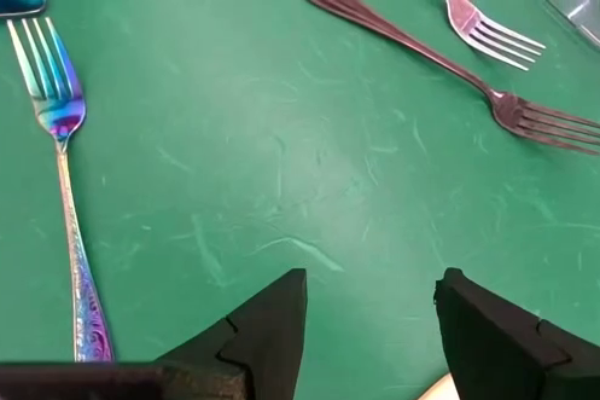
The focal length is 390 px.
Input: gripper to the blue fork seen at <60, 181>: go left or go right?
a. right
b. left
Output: b
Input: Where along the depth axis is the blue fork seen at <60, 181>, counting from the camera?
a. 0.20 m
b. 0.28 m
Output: a
